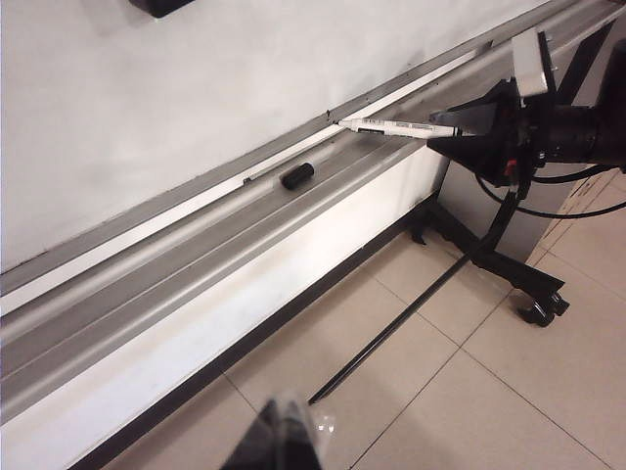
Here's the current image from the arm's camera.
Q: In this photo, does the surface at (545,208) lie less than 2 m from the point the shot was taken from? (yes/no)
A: Yes
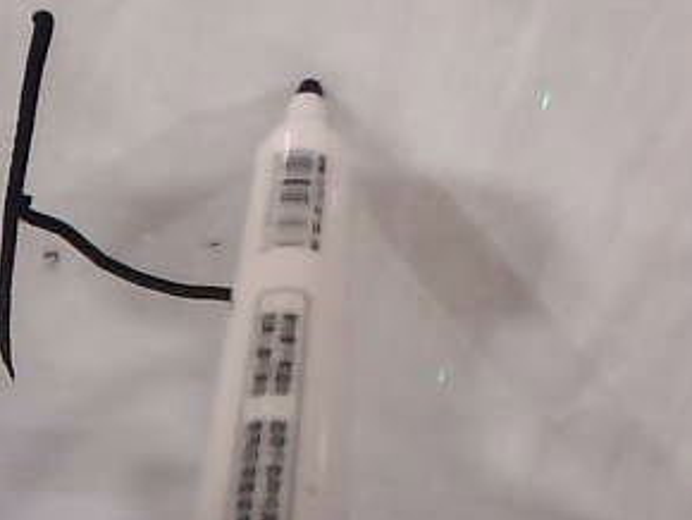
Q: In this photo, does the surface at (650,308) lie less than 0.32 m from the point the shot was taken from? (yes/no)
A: Yes
